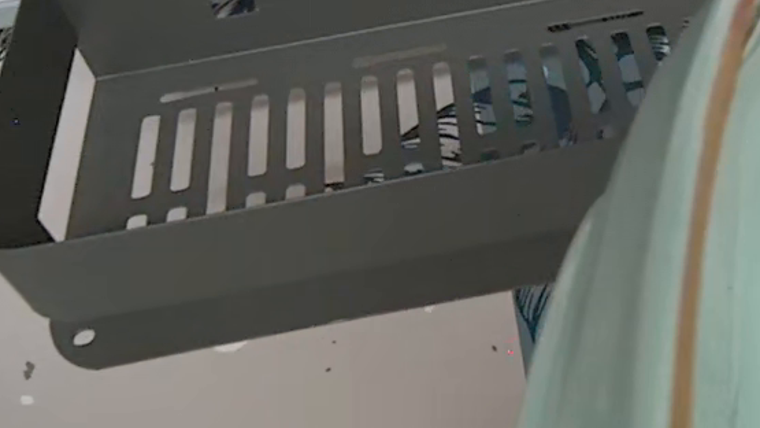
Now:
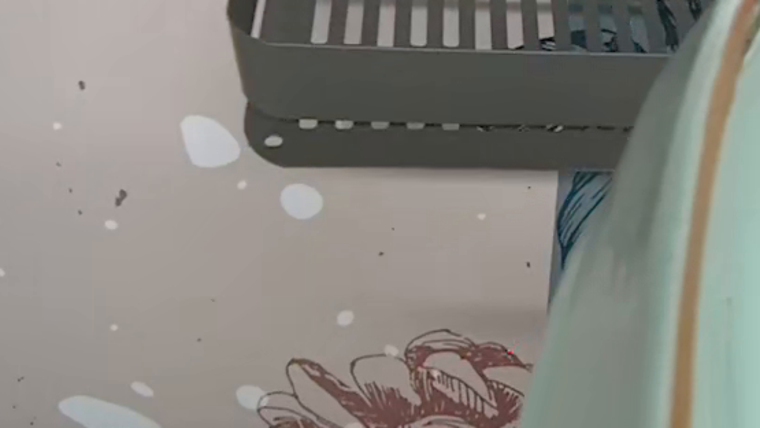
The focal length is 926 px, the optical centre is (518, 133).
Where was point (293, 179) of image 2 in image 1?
hidden
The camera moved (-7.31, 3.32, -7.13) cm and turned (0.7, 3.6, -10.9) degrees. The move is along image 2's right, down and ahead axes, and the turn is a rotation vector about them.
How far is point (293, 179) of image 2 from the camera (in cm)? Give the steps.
Match in image 1: hidden, so can't triangulate
Estimated depth ≈ 53.7 cm
